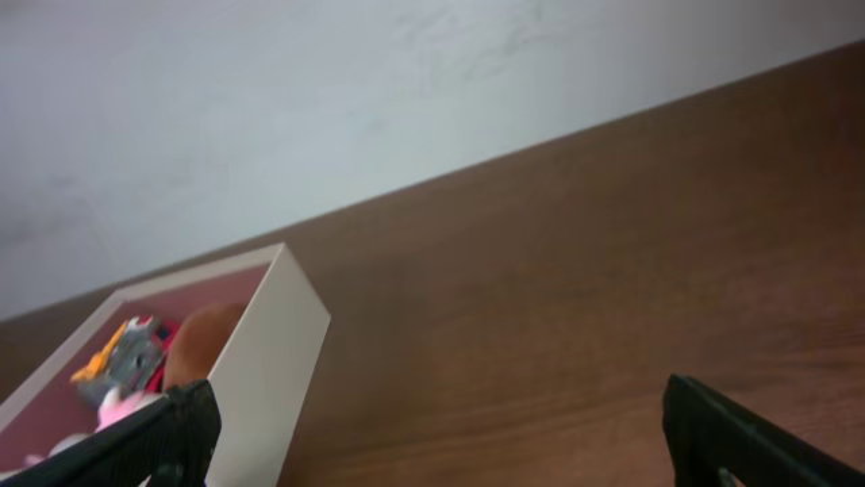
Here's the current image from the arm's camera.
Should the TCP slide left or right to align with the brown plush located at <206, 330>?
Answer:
Left.
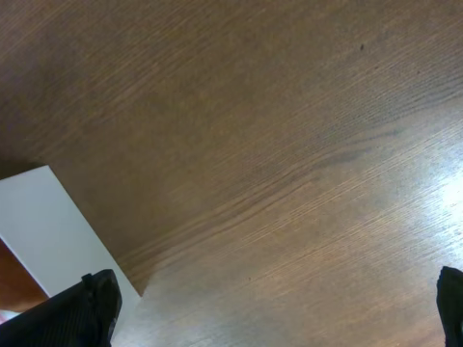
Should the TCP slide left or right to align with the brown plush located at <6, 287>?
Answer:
Left.
